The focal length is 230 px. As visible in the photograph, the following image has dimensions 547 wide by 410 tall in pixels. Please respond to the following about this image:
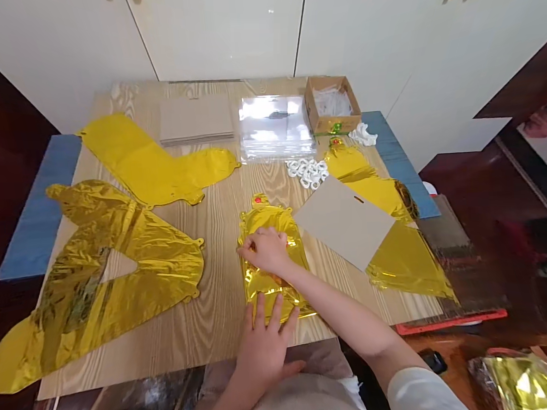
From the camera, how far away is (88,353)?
0.393 metres

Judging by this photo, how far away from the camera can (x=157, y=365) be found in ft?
1.294

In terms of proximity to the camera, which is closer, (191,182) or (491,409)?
(191,182)

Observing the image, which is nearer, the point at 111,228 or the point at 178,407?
the point at 111,228

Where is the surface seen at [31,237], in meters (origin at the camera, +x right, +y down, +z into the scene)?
(-0.552, 0.074, 0.528)

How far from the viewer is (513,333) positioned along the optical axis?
2.592 ft

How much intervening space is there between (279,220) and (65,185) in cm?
50.9

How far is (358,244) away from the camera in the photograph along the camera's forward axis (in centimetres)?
61.6

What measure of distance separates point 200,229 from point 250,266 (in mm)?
141

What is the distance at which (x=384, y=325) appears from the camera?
0.371m

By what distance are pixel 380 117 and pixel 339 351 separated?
0.691m

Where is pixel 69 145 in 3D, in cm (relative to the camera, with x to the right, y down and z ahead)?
(-53.8, -15.6, 61.0)

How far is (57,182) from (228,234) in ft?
1.428

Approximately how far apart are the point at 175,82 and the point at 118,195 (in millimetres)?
442

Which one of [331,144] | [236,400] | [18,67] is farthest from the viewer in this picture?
[18,67]

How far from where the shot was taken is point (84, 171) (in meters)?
0.576

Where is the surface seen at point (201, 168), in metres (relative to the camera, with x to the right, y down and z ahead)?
(-0.184, -0.093, 0.595)

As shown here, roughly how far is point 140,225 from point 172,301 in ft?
0.611

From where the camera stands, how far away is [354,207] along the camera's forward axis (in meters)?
0.595

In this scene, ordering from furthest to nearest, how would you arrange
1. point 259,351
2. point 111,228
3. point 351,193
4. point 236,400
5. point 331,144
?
point 331,144 → point 351,193 → point 111,228 → point 259,351 → point 236,400

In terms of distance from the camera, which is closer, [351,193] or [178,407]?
[351,193]

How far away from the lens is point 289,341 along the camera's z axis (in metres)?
0.416

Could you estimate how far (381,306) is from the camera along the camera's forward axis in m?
0.464
